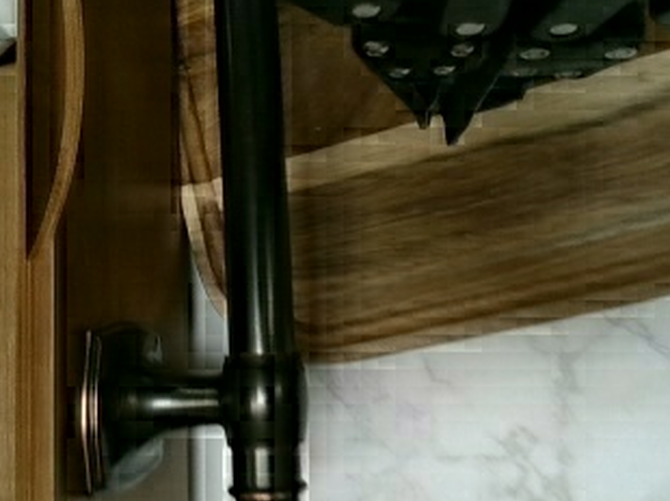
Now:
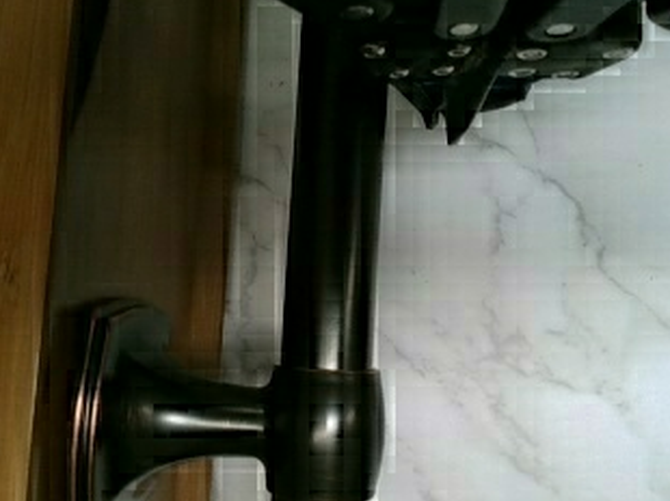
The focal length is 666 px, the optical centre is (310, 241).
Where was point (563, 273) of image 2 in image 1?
hidden
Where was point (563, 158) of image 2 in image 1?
hidden
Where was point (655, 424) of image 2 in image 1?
hidden
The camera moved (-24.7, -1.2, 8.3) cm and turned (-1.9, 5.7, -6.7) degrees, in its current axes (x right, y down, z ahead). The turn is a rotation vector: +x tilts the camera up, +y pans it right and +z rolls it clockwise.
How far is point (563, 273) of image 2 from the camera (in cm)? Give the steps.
In image 1: hidden, so can't triangulate
Depth ≈ 22.6 cm
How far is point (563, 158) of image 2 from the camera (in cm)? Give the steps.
In image 1: hidden, so can't triangulate
Depth ≈ 23.0 cm
